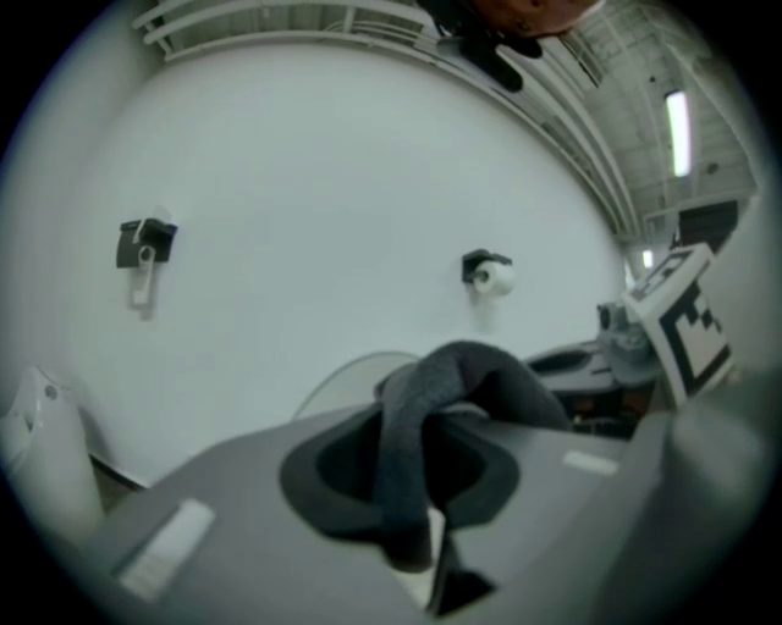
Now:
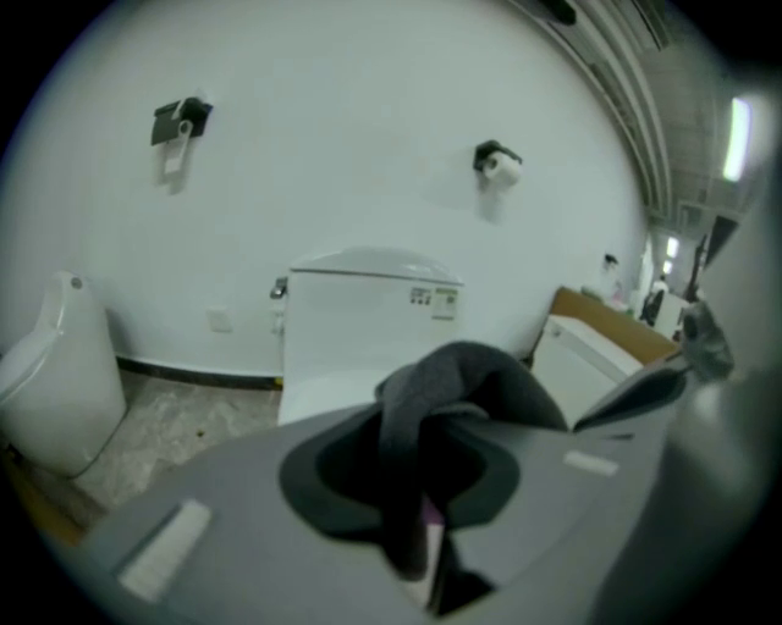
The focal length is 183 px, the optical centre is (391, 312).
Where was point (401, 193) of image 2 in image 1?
[388, 329]
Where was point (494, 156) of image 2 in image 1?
[484, 267]
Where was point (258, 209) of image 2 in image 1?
[230, 358]
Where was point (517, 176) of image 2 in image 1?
[510, 285]
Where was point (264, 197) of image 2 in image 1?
[235, 345]
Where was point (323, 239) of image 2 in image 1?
[305, 392]
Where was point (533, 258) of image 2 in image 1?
[533, 349]
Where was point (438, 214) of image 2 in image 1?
[431, 343]
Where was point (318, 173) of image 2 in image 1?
[292, 319]
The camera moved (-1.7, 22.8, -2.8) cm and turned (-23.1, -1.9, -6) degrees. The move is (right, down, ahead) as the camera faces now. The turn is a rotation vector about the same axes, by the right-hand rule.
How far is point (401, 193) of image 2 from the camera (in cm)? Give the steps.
In image 1: (388, 329)
Lens distortion: too large to triangulate
Estimated depth ≈ 53.8 cm
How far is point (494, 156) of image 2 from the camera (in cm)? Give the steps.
In image 1: (484, 267)
Lens distortion: too large to triangulate
Estimated depth ≈ 47.3 cm
